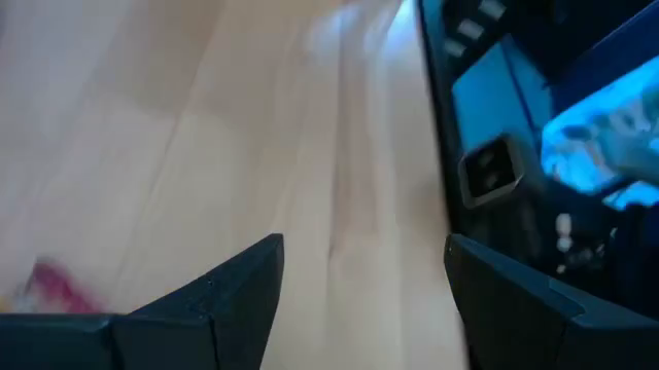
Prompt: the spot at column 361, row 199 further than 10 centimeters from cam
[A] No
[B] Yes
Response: [B] Yes

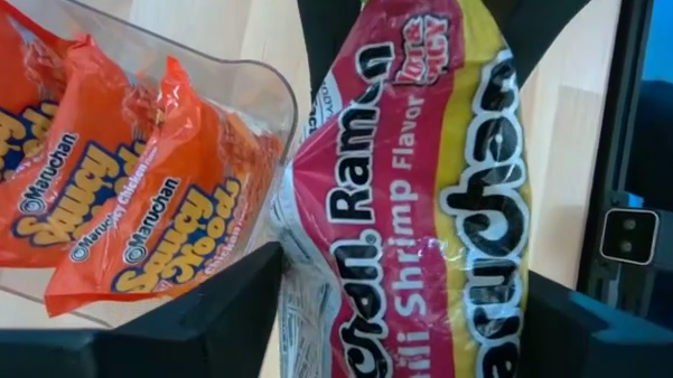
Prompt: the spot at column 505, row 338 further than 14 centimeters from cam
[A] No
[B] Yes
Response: [A] No

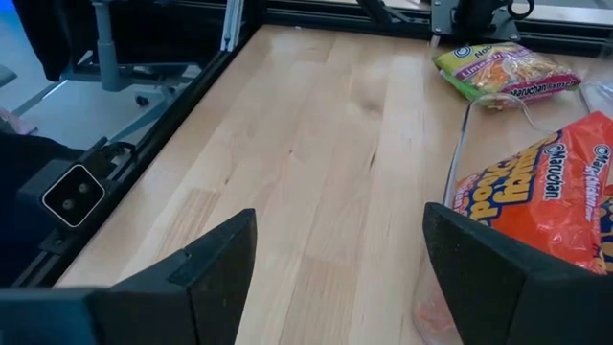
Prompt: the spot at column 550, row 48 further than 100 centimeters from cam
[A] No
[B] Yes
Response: [A] No

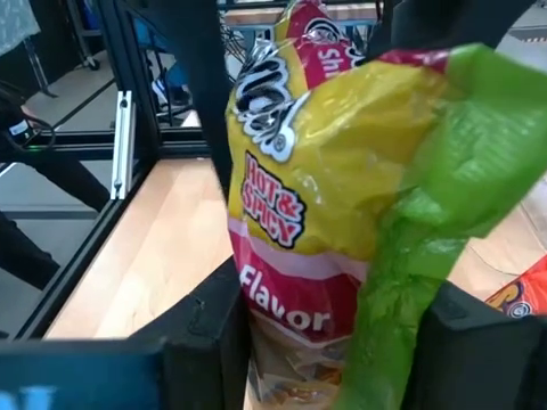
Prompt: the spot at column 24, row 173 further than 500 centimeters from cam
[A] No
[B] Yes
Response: [A] No

